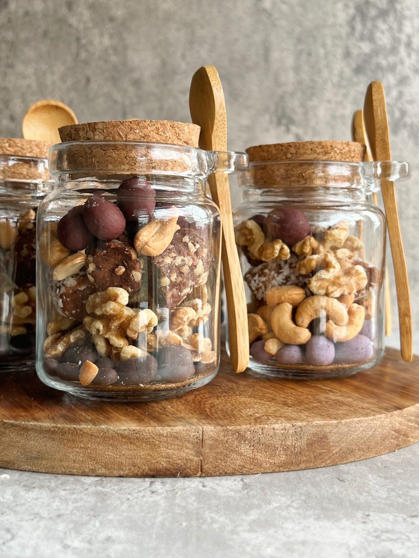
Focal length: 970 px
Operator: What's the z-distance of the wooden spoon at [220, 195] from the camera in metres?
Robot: about 0.418 m
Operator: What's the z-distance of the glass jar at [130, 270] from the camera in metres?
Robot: about 0.365 m
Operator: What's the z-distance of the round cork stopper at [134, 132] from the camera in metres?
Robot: about 0.377 m
